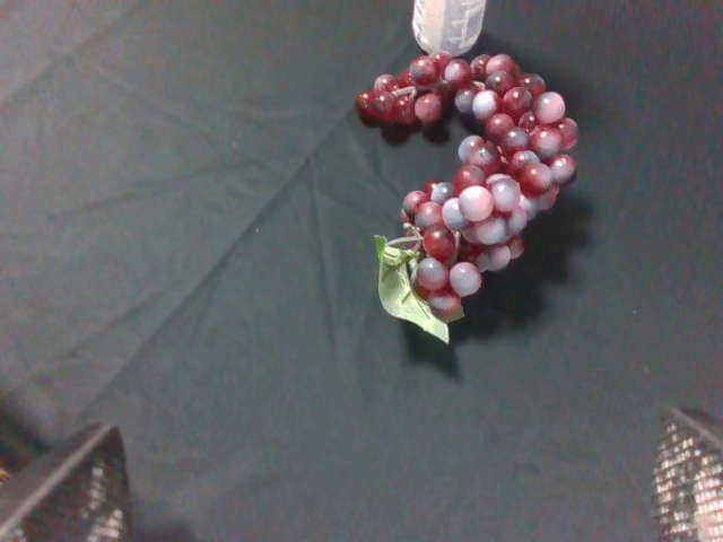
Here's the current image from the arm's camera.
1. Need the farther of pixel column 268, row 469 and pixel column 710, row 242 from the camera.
pixel column 710, row 242
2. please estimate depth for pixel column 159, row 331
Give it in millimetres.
409 mm
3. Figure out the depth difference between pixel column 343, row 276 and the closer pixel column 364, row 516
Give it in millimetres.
70 mm
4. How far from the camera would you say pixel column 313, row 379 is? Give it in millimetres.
392 mm
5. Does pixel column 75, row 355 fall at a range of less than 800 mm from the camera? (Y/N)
Y
